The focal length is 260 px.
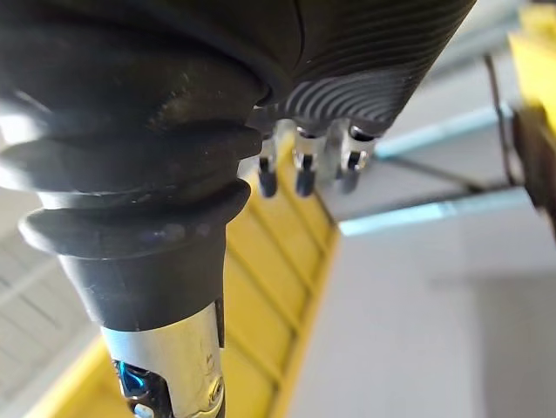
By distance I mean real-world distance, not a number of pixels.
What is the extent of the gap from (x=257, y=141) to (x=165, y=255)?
36 mm

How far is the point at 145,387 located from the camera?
7.0 cm

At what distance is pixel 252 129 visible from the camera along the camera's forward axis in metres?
0.067

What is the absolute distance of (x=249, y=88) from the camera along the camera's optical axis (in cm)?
5.6

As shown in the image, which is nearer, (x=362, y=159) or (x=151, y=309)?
(x=151, y=309)

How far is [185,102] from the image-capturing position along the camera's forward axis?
45 mm

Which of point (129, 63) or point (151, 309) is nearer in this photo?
point (129, 63)

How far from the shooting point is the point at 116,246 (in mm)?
49

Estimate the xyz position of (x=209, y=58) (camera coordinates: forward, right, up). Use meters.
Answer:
(0.045, -0.011, 0.025)

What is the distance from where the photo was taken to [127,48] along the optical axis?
0.117 ft

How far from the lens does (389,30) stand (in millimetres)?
58

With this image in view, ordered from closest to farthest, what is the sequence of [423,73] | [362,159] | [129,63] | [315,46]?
[129,63] → [315,46] → [423,73] → [362,159]

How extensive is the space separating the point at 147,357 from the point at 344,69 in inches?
3.51

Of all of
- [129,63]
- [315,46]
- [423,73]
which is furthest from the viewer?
[423,73]

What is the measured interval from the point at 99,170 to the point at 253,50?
0.106 feet

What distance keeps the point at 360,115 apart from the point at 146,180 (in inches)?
3.21

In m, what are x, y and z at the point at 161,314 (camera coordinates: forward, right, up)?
(0.062, -0.028, -0.025)

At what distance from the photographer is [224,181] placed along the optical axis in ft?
0.209

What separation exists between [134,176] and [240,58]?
0.027 m

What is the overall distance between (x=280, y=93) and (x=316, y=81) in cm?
1.7

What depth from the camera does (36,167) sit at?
4.1cm

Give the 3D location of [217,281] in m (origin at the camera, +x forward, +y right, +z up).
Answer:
(0.069, -0.016, -0.019)

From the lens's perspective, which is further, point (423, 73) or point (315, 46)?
point (423, 73)
